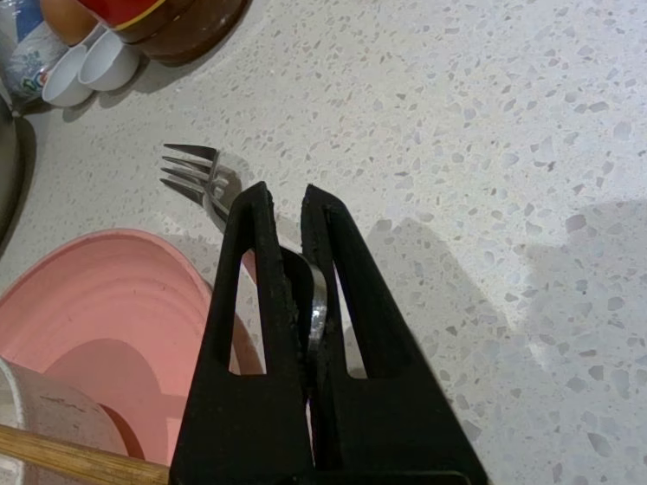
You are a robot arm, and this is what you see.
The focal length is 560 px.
Q1. distance from camera to the countertop near [459, 83]?
A1. approx. 8.5 inches

Q2. How far away does the point at [641, 249] sit from the point where this was shot?
A2. approx. 6.3 inches

Q3. distance camera the fork near [198, 174]
A3. approx. 10.7 inches

Q4. Guess how far the point at [554, 453] is from the lens.
A4. approx. 6.0 inches

